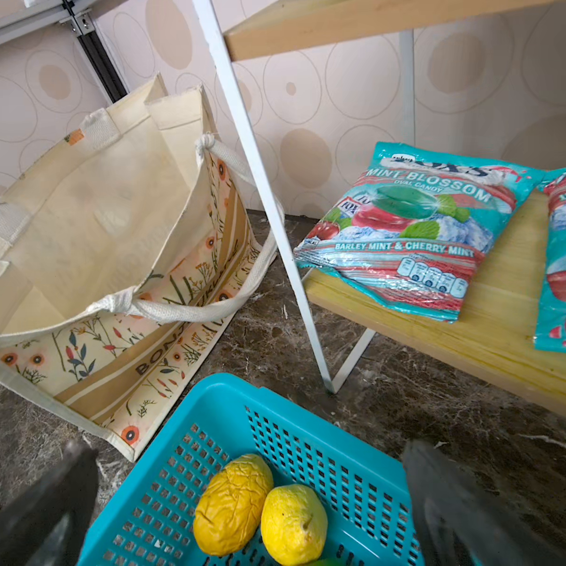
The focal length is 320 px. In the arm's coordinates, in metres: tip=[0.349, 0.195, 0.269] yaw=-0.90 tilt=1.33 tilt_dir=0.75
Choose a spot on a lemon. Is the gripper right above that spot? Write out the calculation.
Lemon: pixel (228, 511)
Going straight down, the gripper lands: below the image
Offset right in the image ≈ -0.084 m
Offset up in the image ≈ 0.044 m
Image right, in the arm's axes = (cos(yaw), sin(yaw)) = (cos(-0.90), sin(-0.90)) = (0.622, -0.783)
Image up, in the arm's axes = (-sin(yaw), cos(yaw)) = (0.783, 0.622)
Move = offset right × image right + offset up × image up = -0.084 × (0.622, -0.783) + 0.044 × (0.783, 0.622) = (-0.018, 0.093) m
Target = tip + move = (0.349, 0.195) + (-0.018, 0.093) = (0.331, 0.288) m
Distance to move = √((-0.018)² + 0.093²) = 0.095 m
Lined up (within 0.02 m)? 0.095 ≥ 0.02, so no
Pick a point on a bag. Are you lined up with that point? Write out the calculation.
Bag: pixel (74, 287)
Going straight down, the gripper lands: below the image
Offset right in the image ≈ -0.258 m
Offset up in the image ≈ 0.256 m
Image right, in the arm's axes = (cos(yaw), sin(yaw)) = (cos(-0.90), sin(-0.90)) = (0.622, -0.783)
Image up, in the arm's axes = (-sin(yaw), cos(yaw)) = (0.783, 0.622)
Move = offset right × image right + offset up × image up = -0.258 × (0.622, -0.783) + 0.256 × (0.783, 0.622) = (0.040, 0.361) m
Target = tip + move = (0.349, 0.195) + (0.040, 0.361) = (0.389, 0.556) m
Distance to move = √(0.040² + 0.361²) = 0.363 m
Lined up (within 0.02 m)? 0.363 ≥ 0.02, so no
